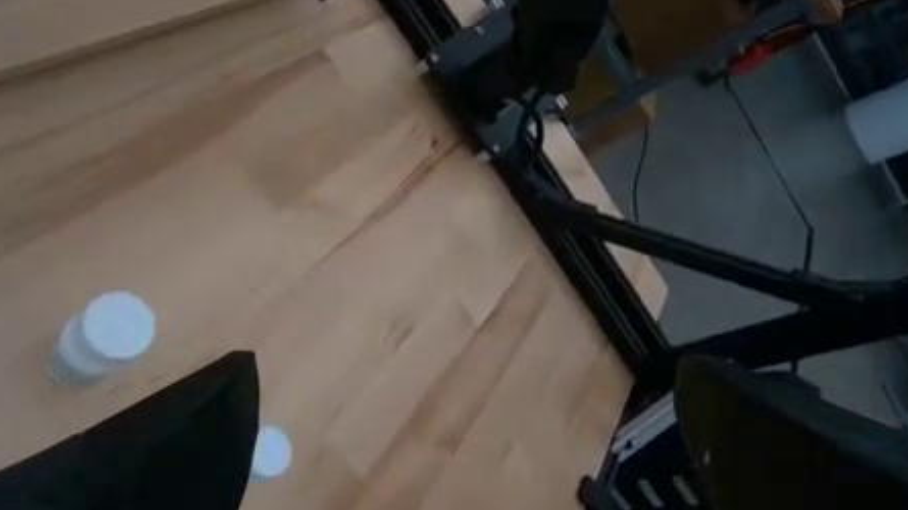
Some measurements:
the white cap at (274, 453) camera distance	34.8 centimetres
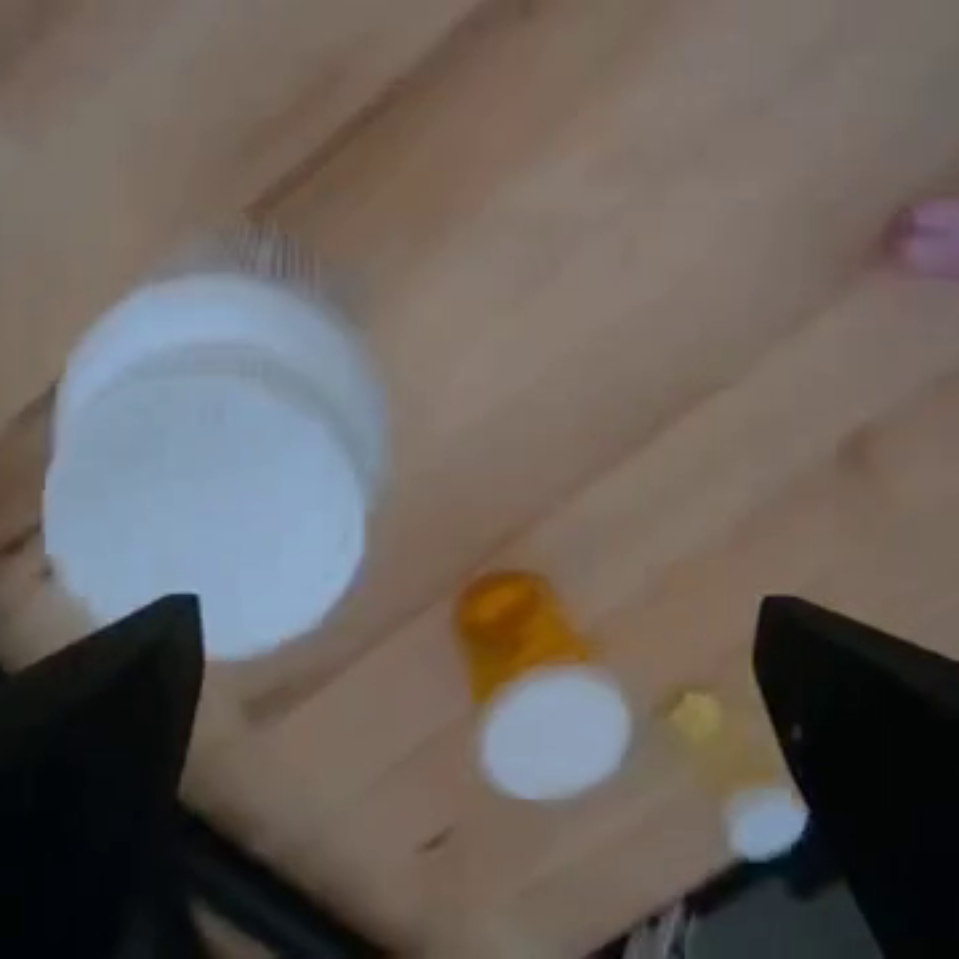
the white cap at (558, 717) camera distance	24.5 centimetres
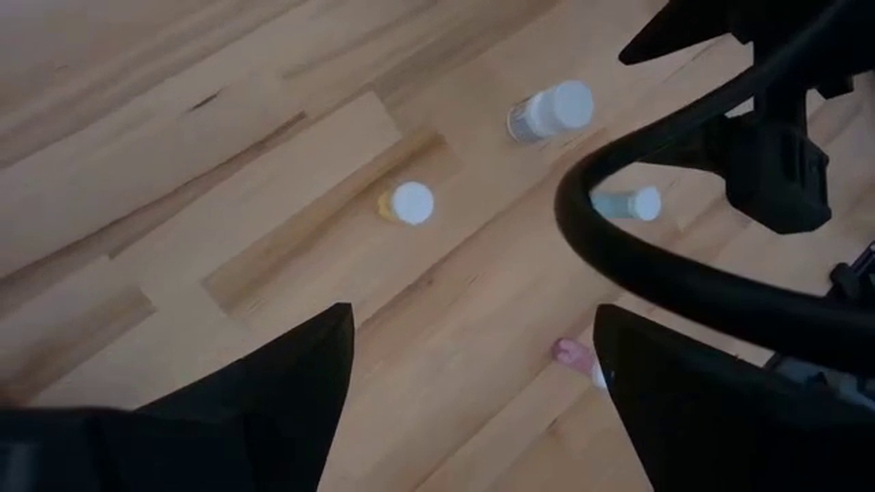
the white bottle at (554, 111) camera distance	30.2 centimetres
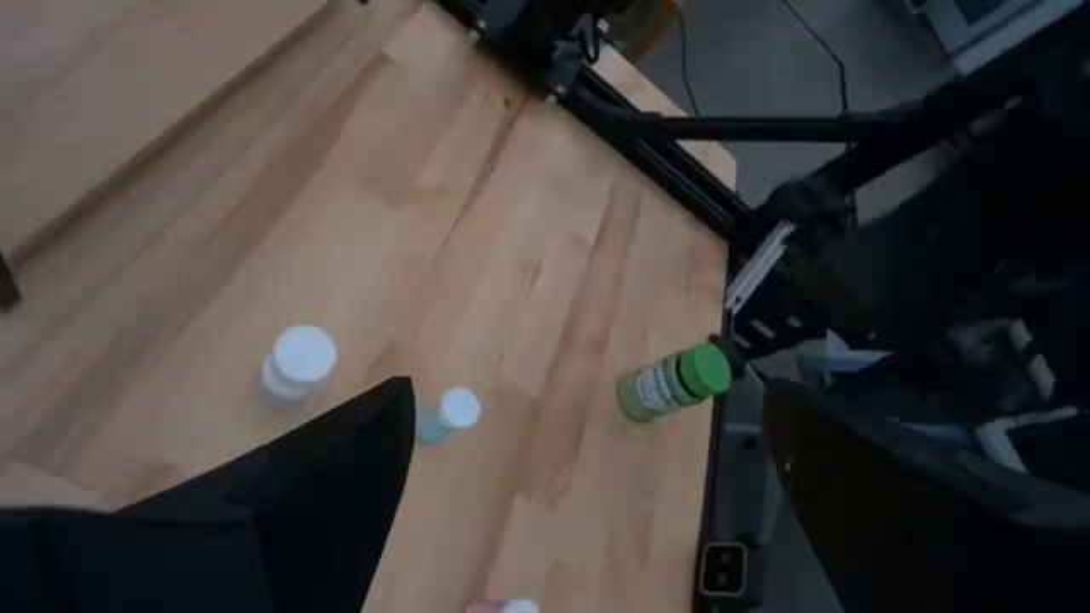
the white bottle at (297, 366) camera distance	30.1 centimetres
